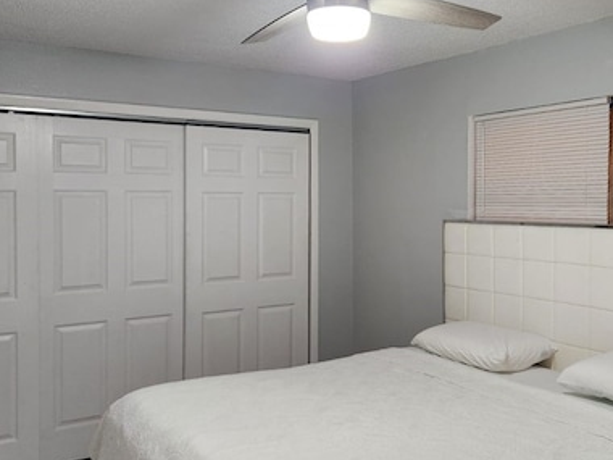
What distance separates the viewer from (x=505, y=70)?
3580 mm

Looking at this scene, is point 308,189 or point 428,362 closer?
point 428,362

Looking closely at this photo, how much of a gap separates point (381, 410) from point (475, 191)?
1.79m

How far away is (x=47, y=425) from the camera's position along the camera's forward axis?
13.0 ft

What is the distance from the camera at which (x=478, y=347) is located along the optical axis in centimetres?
316

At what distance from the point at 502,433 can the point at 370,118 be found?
2.87 metres

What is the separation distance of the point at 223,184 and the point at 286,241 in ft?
2.01

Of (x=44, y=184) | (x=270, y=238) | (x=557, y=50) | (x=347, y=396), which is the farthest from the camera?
(x=270, y=238)

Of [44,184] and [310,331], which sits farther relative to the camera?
[310,331]

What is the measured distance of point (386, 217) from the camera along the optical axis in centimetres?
453

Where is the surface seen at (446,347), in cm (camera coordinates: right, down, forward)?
(73, 62, 336)

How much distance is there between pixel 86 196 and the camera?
4.01 metres

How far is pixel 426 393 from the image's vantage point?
9.12ft

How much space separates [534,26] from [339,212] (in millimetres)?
2086

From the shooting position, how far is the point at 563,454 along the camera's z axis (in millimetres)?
2046

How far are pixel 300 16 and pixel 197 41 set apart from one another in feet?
5.11

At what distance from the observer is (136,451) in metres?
2.51

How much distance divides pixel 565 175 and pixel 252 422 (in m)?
2.06

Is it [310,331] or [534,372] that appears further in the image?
[310,331]

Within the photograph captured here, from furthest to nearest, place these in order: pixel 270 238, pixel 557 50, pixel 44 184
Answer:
1. pixel 270 238
2. pixel 44 184
3. pixel 557 50

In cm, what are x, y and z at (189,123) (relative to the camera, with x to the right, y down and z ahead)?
(-75, -69, 428)

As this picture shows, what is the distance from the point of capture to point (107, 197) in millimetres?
4066

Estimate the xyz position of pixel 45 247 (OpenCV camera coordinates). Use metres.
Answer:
(-1.50, 0.10, 3.90)
